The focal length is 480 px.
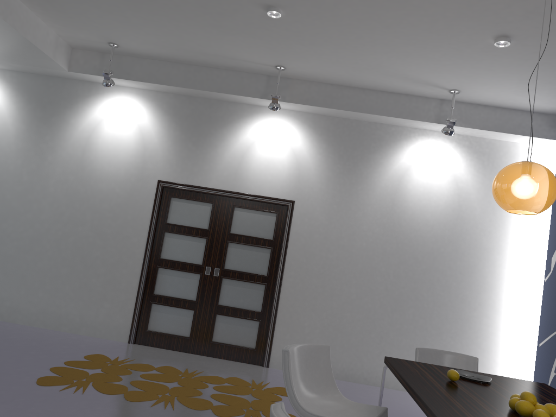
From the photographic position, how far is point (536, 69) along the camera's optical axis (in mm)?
4597

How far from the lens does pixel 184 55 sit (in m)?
5.67

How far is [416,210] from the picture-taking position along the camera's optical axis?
19.5 feet

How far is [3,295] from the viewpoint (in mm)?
6071

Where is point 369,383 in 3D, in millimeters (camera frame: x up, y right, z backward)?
(-2090, 1096, -5766)

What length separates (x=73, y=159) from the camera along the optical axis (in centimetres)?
620

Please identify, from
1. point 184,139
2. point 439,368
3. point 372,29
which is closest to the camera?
point 439,368

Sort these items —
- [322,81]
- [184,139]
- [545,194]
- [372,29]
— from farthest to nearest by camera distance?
[184,139] → [322,81] → [372,29] → [545,194]

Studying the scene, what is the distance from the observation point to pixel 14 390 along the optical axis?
3.78 meters

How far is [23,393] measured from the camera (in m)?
3.74

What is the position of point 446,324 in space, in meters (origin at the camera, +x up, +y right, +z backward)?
(-1.40, 2.03, -5.79)

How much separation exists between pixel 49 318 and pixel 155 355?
5.07 ft

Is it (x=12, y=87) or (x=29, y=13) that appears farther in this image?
(x=12, y=87)

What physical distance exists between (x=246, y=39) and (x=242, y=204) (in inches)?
79.9

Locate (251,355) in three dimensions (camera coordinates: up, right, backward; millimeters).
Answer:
(-1800, -321, -5878)

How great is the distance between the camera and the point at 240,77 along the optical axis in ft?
19.4

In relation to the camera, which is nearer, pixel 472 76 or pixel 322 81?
pixel 472 76

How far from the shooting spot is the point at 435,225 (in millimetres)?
5912

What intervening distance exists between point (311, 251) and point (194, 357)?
1.90 m

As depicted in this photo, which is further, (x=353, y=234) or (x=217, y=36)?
(x=353, y=234)

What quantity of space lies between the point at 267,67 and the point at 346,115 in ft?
3.79

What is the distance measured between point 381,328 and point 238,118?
316 cm

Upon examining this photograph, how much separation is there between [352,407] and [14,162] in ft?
17.5
